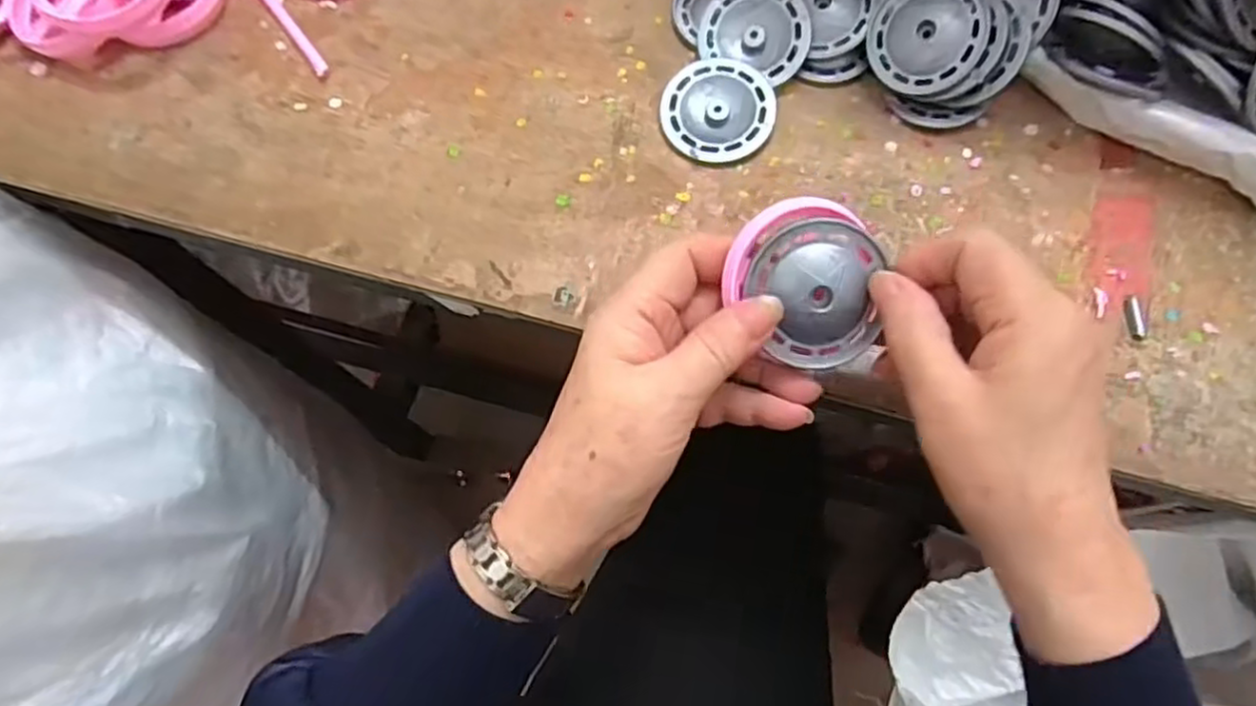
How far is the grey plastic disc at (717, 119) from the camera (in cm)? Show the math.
Edge pixels: (658, 112), (777, 112)
Physical size ≈ 6.1 cm
Size in the image = 777 - 658 = 119 px
Focal length ≈ 730 px
Distance = focal length × physical size / size in the image = 730 × 6.1 / 119 = 37.4 cm
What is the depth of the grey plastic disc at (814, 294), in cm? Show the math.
Edge pixels: (814, 216), (814, 373)
Physical size ≈ 6.1 cm
Size in the image = 373 - 216 = 157 px
Distance = focal length × physical size / size in the image = 730 × 6.1 / 157 = 28.4 cm
